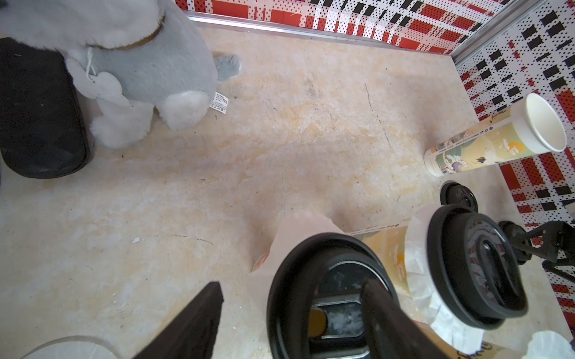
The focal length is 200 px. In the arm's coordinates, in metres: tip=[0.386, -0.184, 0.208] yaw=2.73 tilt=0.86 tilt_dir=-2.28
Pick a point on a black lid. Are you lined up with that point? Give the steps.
Black lid: pixel (474, 268)
Spot straight below the gripper: (278, 285)
Offset right in the image ~ 0.142 m
Offset up in the image ~ 0.006 m
Image right, in the arm's axes = (cos(yaw), sin(yaw)) = (cos(2.73), sin(2.73)) = (-0.916, 0.400)
Image up, in the arm's axes = (-sin(yaw), cos(yaw)) = (-0.400, -0.916)
Move = offset right * image right + offset up * image up = 0.142 * (-0.916, 0.400) + 0.006 * (-0.400, -0.916) = (-0.132, 0.051) m
New position = tip + move = (0.386, -0.184) + (-0.132, 0.051) = (0.254, -0.133) m
Distance to move = sqrt((-0.132)**2 + 0.051**2) = 0.142 m
Lined up (within 0.02 m)? 0.142 >= 0.02, so no
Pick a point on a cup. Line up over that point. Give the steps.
Cup: pixel (522, 132)
Spot straight below the gripper: (278, 285)
Offset right in the image ~ 0.361 m
Offset up in the image ~ 0.168 m
Image right, in the arm's axes = (cos(yaw), sin(yaw)) = (cos(2.73), sin(2.73)) = (-0.916, 0.400)
Image up, in the arm's axes = (-sin(yaw), cos(yaw)) = (-0.400, -0.916)
Move = offset right * image right + offset up * image up = 0.361 * (-0.916, 0.400) + 0.168 * (-0.400, -0.916) = (-0.398, -0.009) m
New position = tip + move = (0.386, -0.184) + (-0.398, -0.009) = (-0.012, -0.193) m
Distance to move = sqrt((-0.398)**2 + (-0.009)**2) = 0.398 m
Lined up before the move (within 0.02 m)? 0.398 >= 0.02, so no
